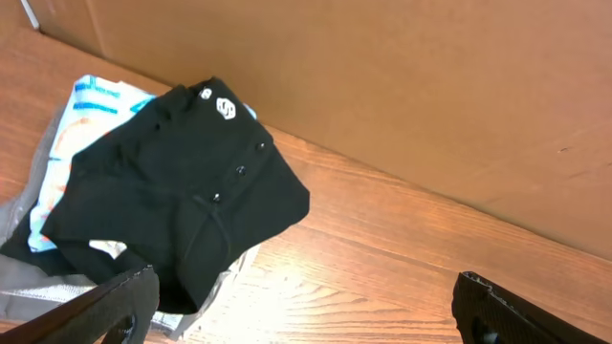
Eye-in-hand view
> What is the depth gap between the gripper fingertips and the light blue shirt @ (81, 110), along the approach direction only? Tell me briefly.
Roughly 24.7cm ahead of the tips.
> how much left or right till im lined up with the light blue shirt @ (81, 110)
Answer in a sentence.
It comes to 23.6cm left.
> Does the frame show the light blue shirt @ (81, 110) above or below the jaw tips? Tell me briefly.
In the frame, the light blue shirt @ (81, 110) is above the jaw tips.
